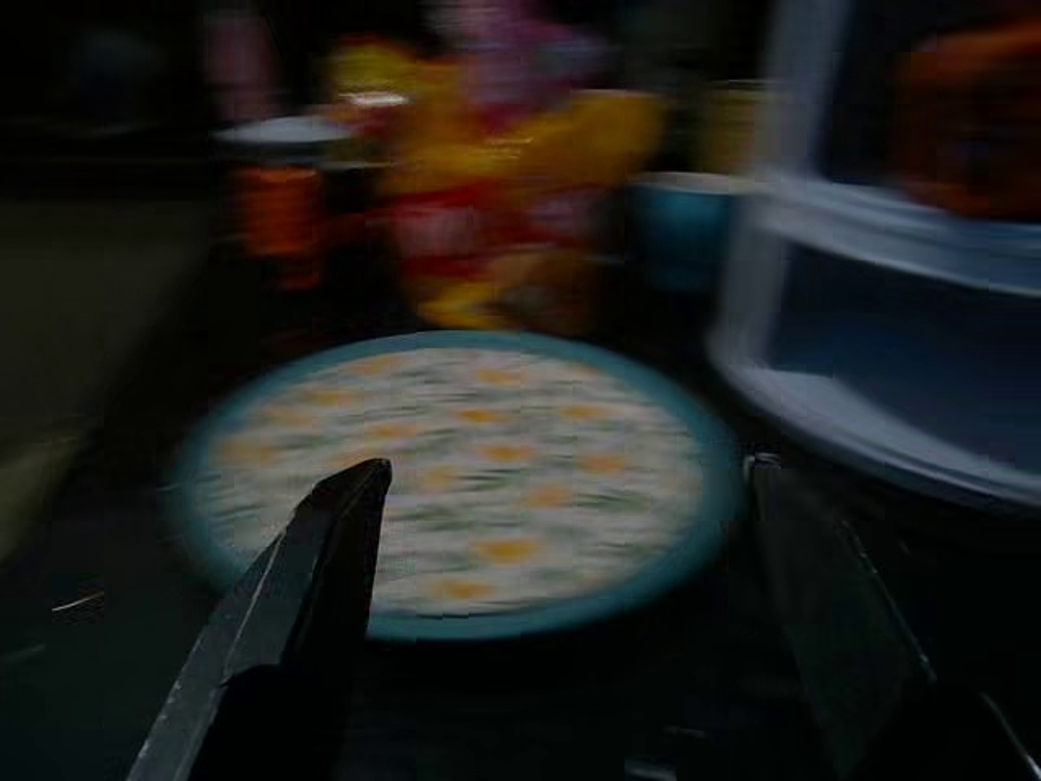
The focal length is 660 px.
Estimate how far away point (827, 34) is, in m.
0.274
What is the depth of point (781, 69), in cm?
30.2
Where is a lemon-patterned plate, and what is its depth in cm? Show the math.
Pixel: (565, 487)
Edge pixels: (173, 485), (739, 485)
Apparent size = 739 − 173 = 566 px
Actual size ≈ 21.4 cm
Depth = focal length × actual size ÷ apparent size = 660 × 21.4 ÷ 566 = 25.0 cm
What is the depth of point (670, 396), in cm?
31.2
